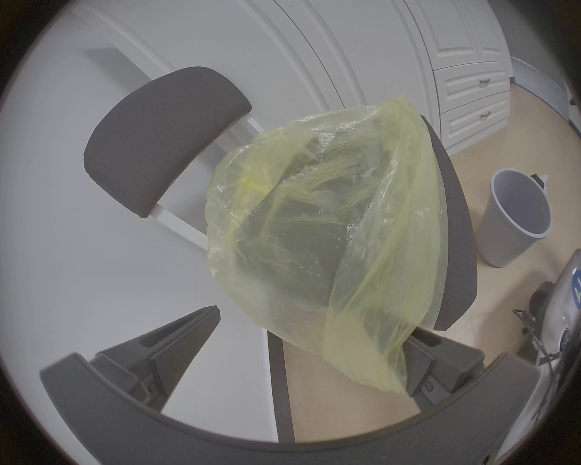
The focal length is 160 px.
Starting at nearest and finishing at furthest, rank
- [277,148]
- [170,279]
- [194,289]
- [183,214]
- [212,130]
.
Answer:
[277,148]
[212,130]
[170,279]
[194,289]
[183,214]

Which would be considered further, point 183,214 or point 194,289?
point 183,214

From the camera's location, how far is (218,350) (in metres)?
0.355

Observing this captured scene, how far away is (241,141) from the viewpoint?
423 mm

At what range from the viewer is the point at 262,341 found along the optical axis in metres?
0.506

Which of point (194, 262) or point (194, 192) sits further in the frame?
point (194, 192)

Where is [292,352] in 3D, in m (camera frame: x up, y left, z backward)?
(-0.473, -0.010, -0.527)

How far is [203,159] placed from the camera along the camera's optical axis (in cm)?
50.3

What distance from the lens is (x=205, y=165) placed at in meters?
0.521

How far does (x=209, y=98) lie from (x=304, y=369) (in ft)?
2.833

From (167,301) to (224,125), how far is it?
440 mm

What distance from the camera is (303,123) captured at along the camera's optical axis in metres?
0.244

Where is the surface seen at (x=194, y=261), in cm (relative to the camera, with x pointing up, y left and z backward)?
(-8.4, 28.7, -42.4)

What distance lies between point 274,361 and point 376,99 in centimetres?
97.6

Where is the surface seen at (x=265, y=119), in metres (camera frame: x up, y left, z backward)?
(0.339, 0.074, -0.402)

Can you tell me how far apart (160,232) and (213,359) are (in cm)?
38.2

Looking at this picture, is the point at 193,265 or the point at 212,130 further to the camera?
the point at 193,265

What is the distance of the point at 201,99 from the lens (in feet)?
0.797

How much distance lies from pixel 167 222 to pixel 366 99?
625 mm

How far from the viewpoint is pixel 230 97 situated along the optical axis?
11.62 inches

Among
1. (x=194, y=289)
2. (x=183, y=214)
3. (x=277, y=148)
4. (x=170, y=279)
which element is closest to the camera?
(x=277, y=148)

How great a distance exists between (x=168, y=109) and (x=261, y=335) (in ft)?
2.301

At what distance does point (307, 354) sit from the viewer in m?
0.492
